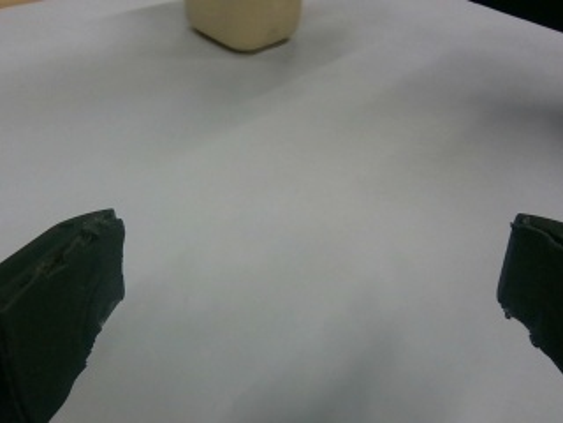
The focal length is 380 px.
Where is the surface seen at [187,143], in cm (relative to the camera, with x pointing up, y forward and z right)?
(4.1, 23.2, -5.8)

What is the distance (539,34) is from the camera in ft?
1.517

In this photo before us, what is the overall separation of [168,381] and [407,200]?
0.161 meters

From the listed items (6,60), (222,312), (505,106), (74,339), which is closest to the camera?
(74,339)

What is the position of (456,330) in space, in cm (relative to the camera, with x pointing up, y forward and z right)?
(-5.3, 17.1, 7.8)

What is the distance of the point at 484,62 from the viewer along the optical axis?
0.381 m

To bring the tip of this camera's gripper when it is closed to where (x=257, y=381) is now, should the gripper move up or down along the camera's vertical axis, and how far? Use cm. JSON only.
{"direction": "down", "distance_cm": 5.8}

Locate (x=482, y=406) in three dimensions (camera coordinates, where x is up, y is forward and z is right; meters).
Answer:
(-0.076, 0.150, 0.079)

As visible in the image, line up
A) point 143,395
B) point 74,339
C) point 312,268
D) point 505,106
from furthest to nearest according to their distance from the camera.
point 505,106 > point 312,268 > point 143,395 > point 74,339

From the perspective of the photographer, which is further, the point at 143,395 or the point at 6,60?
the point at 6,60

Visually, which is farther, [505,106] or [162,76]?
[505,106]

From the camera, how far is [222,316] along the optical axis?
0.160 m

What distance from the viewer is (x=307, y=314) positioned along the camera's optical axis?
0.166 meters

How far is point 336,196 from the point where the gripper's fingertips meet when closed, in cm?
11.0

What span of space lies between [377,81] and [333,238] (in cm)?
18.3

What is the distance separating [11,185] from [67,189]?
2.8 centimetres

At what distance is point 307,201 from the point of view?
213 mm

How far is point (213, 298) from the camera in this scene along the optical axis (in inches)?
6.47

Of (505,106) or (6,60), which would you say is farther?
(505,106)

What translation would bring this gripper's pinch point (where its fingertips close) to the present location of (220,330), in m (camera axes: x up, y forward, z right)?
(-0.042, 0.043, -0.033)

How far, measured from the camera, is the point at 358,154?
0.249 metres

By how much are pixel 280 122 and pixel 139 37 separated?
6.20 inches

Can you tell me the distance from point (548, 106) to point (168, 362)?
1.203 feet

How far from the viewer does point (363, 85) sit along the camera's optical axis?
1.028 feet

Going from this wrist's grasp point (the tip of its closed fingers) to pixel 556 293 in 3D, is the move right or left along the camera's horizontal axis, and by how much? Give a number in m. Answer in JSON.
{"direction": "right", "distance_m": 0.045}

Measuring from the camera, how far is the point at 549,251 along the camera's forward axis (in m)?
0.075

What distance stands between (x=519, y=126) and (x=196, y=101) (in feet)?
0.826
